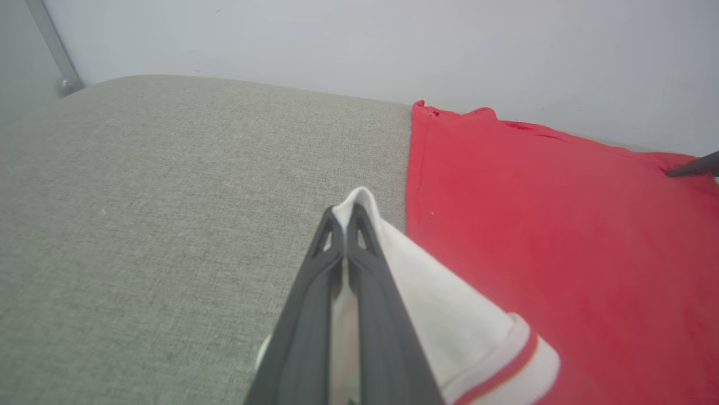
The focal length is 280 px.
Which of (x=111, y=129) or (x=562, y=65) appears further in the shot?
(x=562, y=65)

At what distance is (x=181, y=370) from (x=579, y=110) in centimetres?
69.1

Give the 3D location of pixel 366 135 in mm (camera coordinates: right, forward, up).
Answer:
(6, 271, 66)

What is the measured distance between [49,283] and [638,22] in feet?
2.49

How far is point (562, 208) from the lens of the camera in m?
0.22

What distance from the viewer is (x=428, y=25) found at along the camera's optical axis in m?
0.45

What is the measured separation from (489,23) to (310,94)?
0.33 metres

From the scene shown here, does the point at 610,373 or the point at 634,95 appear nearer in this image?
the point at 610,373

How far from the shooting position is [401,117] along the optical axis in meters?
0.33

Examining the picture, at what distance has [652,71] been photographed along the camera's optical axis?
1.517 feet

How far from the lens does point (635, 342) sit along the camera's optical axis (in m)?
0.15

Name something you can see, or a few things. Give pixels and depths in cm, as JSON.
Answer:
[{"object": "pale wall", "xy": [394, 43], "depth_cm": 46.7}]

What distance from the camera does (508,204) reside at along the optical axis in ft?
0.71

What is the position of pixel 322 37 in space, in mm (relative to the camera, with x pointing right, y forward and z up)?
(-66, 467, 287)

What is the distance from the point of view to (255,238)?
0.17 meters

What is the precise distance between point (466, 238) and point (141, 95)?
36.0cm

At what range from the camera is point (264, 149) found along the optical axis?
9.11 inches
